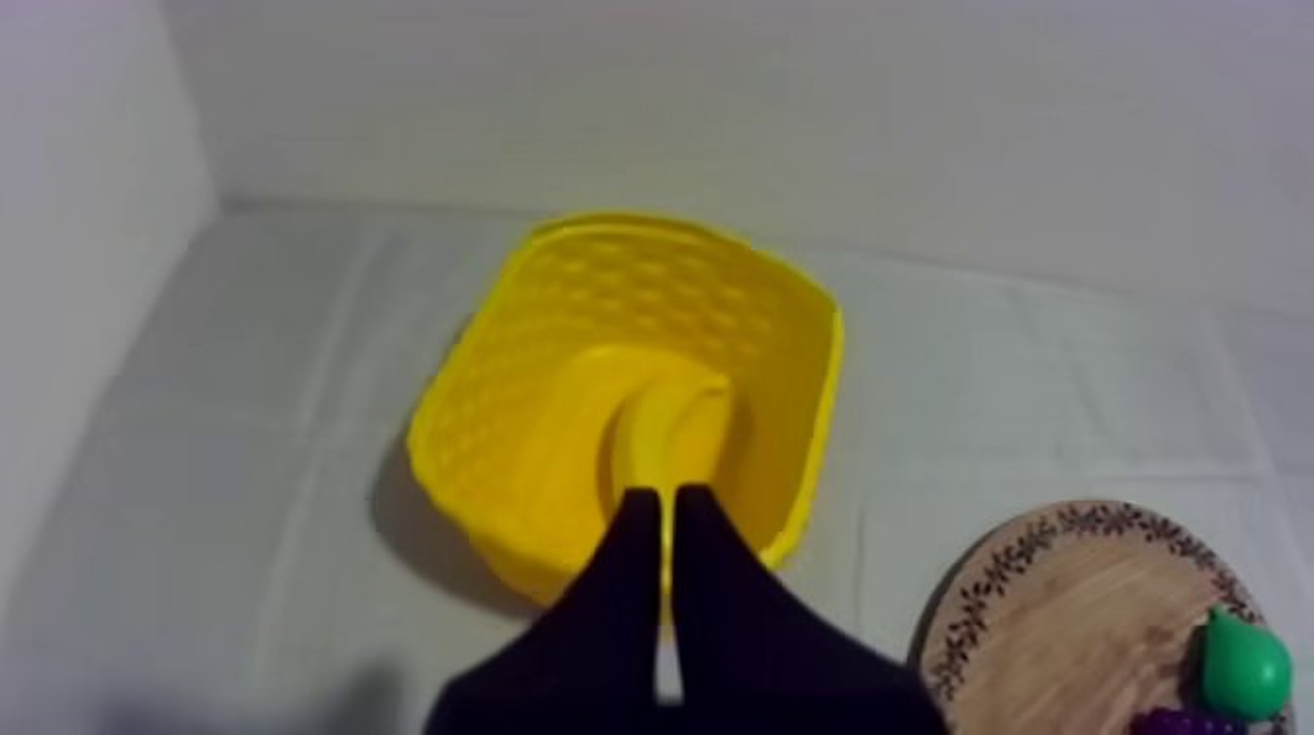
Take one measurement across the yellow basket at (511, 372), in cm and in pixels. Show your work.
Actual size ≈ 19.4 cm
Edges: (438, 373), (821, 460)
Size in pixels = √((821 − 438)² + (460 − 373)²) = 393 px
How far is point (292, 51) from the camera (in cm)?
50.2
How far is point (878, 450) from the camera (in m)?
0.506
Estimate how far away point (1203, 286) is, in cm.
61.5
